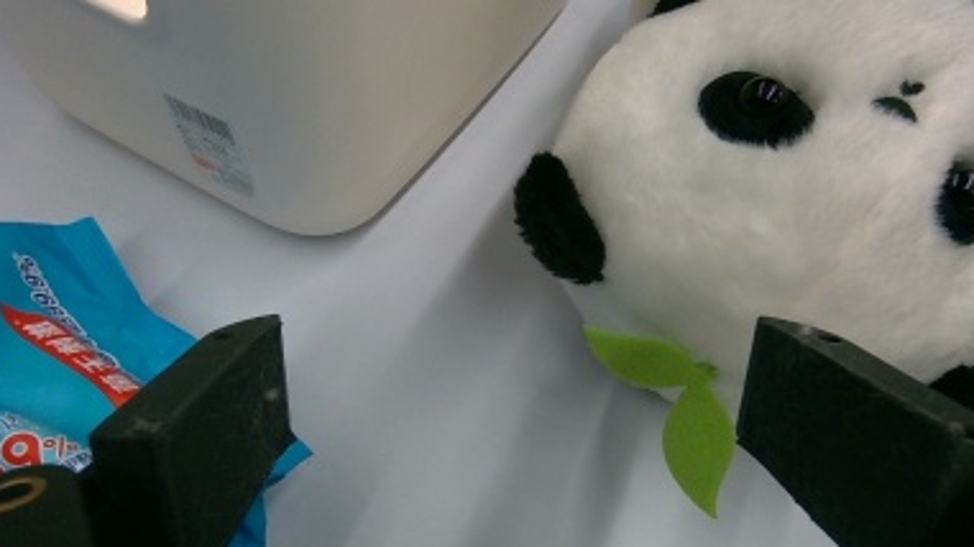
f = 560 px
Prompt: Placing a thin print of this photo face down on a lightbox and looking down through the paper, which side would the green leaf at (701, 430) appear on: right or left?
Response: left

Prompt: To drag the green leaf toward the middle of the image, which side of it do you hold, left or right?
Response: left

